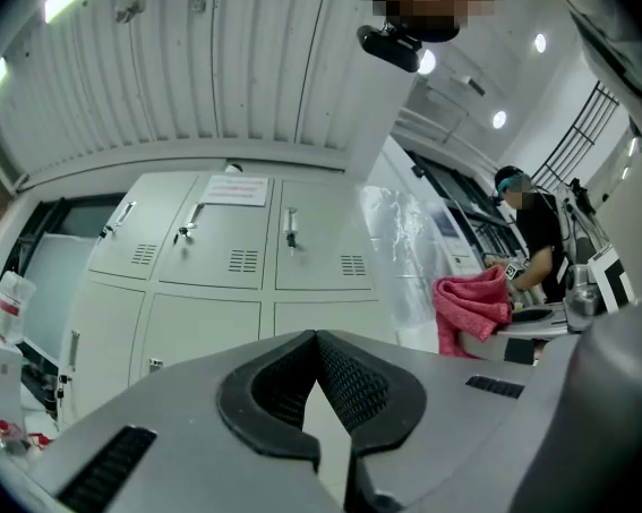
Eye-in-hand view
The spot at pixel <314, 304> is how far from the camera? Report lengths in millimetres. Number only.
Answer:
394
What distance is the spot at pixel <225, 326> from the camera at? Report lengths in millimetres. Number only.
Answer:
319
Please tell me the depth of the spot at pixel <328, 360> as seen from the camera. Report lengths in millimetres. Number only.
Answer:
93
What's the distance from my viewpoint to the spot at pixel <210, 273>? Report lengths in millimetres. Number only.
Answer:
363
